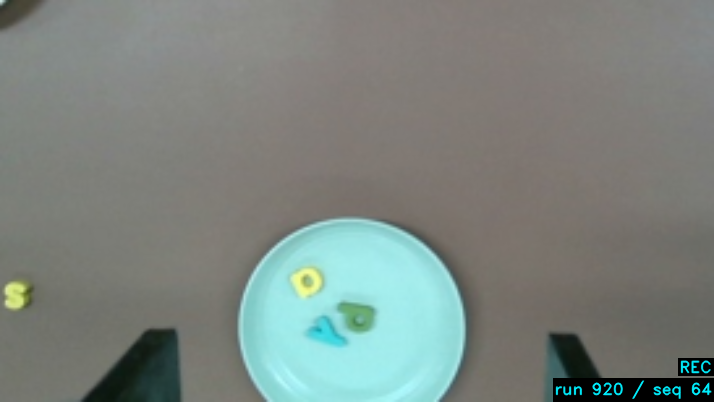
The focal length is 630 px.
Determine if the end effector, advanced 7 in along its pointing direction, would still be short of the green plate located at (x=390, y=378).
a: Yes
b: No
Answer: a
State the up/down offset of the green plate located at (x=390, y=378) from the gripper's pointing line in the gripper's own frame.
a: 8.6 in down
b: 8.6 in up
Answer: a
